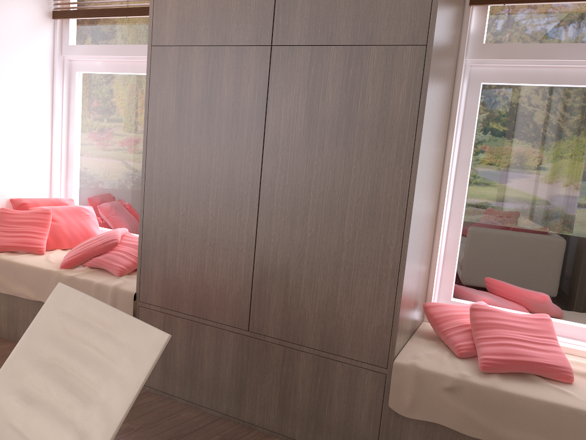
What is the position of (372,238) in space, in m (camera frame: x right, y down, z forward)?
(0.33, 0.08, 2.12)

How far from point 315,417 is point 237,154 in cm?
126

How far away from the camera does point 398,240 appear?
2069 millimetres

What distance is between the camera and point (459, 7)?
2.33m

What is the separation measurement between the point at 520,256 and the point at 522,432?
36.3 inches

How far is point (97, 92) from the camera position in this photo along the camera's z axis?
366 cm

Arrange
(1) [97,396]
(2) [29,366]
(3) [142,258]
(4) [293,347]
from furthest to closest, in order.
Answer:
(3) [142,258], (4) [293,347], (2) [29,366], (1) [97,396]

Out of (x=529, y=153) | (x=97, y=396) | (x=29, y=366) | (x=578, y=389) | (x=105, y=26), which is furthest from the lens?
(x=105, y=26)

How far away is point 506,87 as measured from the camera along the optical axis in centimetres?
250

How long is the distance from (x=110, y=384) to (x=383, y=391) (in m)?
1.13

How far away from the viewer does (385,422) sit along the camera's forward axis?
216 cm

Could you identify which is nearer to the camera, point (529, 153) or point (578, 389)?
point (578, 389)

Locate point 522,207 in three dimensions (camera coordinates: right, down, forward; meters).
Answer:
(1.14, -0.06, 2.52)

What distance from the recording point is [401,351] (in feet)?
7.27

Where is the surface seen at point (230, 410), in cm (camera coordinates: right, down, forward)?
(-31, 94, 251)

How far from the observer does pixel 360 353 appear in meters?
2.18

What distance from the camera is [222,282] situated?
2.46 meters

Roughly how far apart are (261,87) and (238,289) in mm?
944

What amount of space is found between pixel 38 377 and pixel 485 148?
2.22m

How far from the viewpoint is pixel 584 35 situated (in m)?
2.29

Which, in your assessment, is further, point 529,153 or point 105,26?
point 105,26

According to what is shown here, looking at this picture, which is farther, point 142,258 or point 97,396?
point 142,258

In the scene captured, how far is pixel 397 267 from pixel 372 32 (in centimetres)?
95
